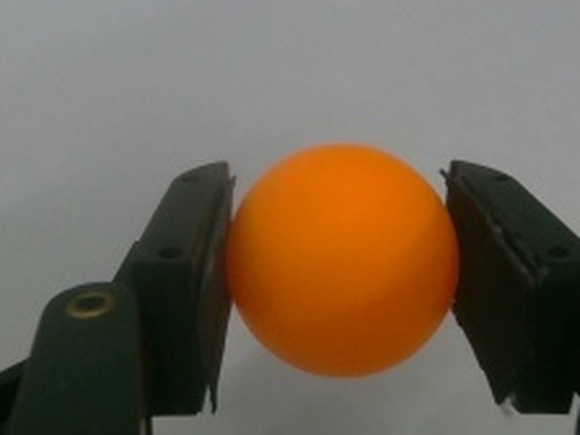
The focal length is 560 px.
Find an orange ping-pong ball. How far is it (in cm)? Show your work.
Position in the image: (343, 260)
Edges: (260, 179), (423, 342)
Span in the image = √((423 − 260)² + (342 − 179)²) = 231 px
Real span ≈ 3.6 cm
Depth = focal length × real span ÷ span in the image = 560 × 3.6 ÷ 231 = 8.7 cm
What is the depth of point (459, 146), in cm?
20.9
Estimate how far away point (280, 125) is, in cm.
20.1
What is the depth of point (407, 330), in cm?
8.2
